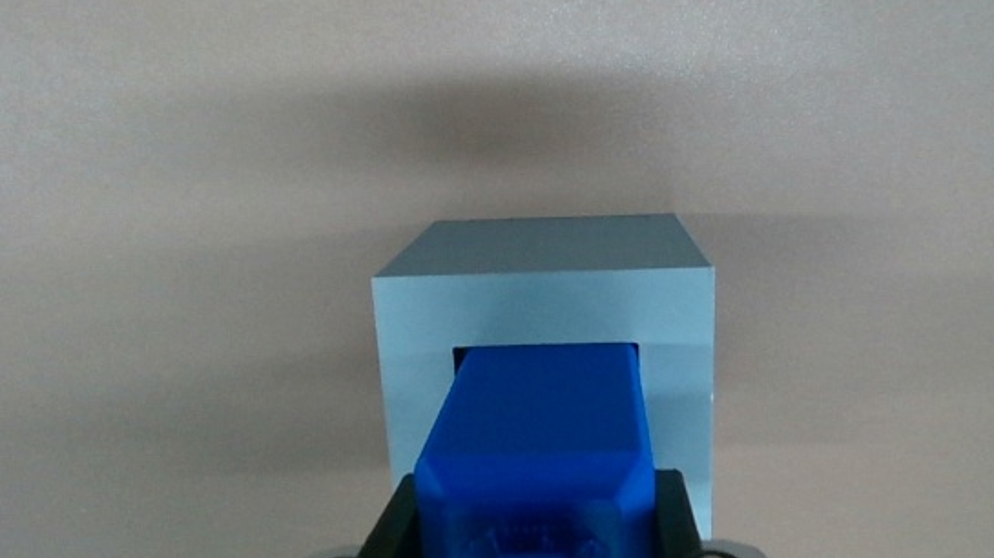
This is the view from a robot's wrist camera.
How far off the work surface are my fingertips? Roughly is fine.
0.12 metres
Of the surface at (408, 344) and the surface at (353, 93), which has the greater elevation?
the surface at (408, 344)
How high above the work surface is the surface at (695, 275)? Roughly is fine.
0.08 metres
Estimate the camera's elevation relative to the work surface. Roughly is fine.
0.26 metres
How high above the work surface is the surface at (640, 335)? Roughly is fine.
0.08 metres
